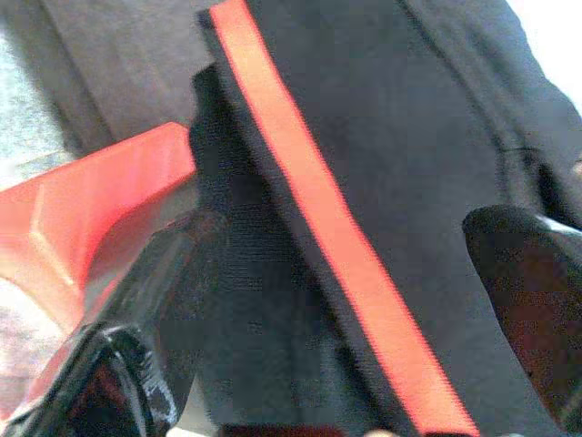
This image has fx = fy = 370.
Between pixel (536, 250) and pixel (523, 150), which is nearer the lens?
=> Comparing how far pixel (523, 150) and pixel (536, 250) are from the camera, the nearer is pixel (536, 250).
the depth at pixel (35, 107)?
=> Pixel (35, 107) has a depth from the camera of 66.7 centimetres.
Estimate how far from the lens pixel (15, 93) is.
=> In camera coordinates, pixel (15, 93) has a depth of 66.9 centimetres.
Could you work out the distance between pixel (145, 129) and pixel (35, 107)?
=> Going straight from pixel (145, 129) to pixel (35, 107) covers 28.4 centimetres.
Compute the depth of pixel (108, 50) in camera coordinates.
=> The estimated depth of pixel (108, 50) from the camera is 52.2 centimetres.
Is pixel (522, 338) nearer to the camera than pixel (145, 129), or the other way round?
=> Comparing how far pixel (145, 129) and pixel (522, 338) are from the camera, the nearer is pixel (522, 338).
